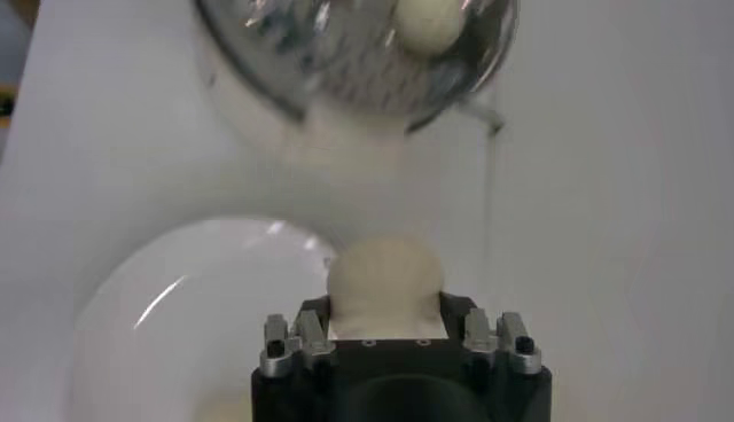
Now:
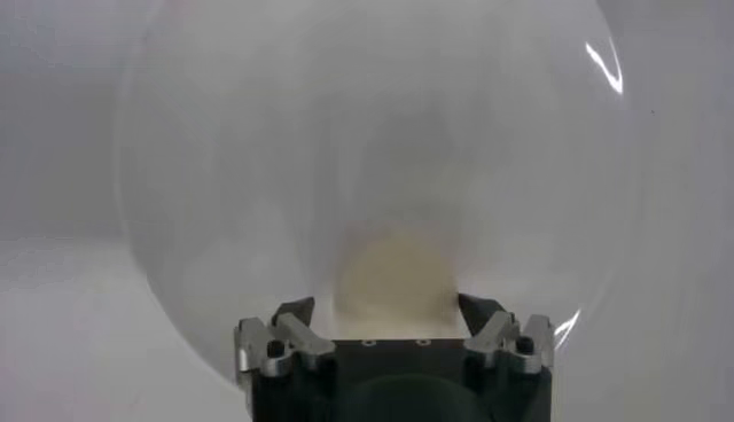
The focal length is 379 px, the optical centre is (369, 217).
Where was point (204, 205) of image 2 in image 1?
[115, 380]
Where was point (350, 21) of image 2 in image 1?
[214, 277]
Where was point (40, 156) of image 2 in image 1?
[18, 353]
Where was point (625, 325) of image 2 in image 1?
out of view
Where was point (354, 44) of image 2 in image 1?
[216, 288]
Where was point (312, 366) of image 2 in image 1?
on the gripper
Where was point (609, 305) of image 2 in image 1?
out of view
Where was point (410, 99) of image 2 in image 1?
[245, 315]
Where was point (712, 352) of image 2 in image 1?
out of view
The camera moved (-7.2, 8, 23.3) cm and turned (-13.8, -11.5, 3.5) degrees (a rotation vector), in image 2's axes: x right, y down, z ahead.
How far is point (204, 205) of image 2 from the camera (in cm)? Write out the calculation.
Same point in image 1: (115, 380)
Lens distortion: small
With the camera's turn undone = (115, 380) rotated by (13.8, 11.5, -3.5) degrees = (232, 280)
Disparity in y = 280 - 205 = 75 px
Pixels from centre = 280 - 217 = 63 px
Depth = (focal length * move down - pixels from centre * move ahead) / disparity = (379 * 8 - 63 * 23.3) / 75 = (3032 - 1467.9) / 75 = 1564.1 / 75 = 20.9 cm
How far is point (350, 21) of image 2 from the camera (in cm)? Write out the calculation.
Same point in image 1: (214, 277)
Lens distortion: small
With the camera's turn undone = (214, 277) rotated by (13.8, 11.5, -3.5) degrees = (299, 191)
Disparity in y = 191 - 21 = 170 px
Pixels from centre = 191 - 217 = -26 px
Depth = (focal length * move down - pixels from centre * move ahead) / disparity = (379 * 8 - (-26) * 23.3) / 170 = (3032 - (-605.8)) / 170 = 3637.8 / 170 = 21.4 cm
